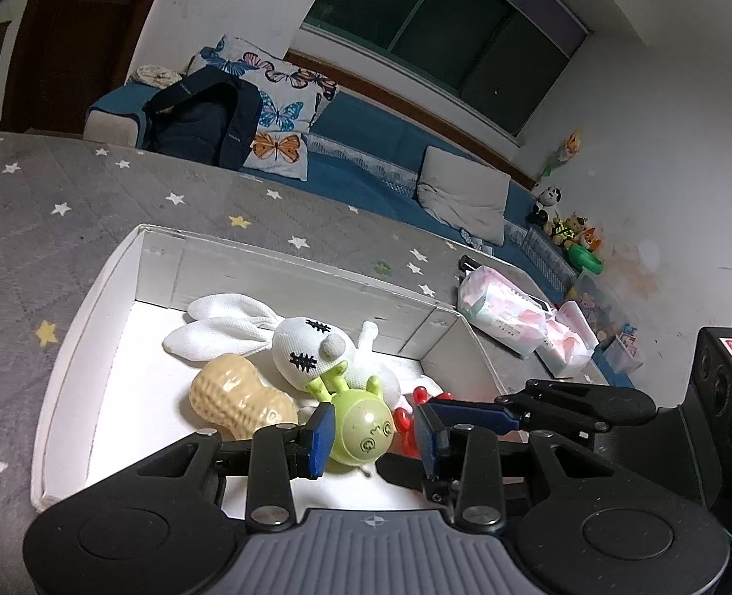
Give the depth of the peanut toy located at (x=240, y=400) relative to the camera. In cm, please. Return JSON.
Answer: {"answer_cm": 18.9}
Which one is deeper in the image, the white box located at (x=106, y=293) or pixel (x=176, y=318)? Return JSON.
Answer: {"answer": "pixel (x=176, y=318)"}
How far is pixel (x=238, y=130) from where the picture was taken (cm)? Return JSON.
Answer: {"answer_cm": 105.9}
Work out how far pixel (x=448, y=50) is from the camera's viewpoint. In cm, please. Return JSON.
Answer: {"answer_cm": 224.8}
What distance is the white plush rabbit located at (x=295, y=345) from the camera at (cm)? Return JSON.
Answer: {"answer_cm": 23.7}
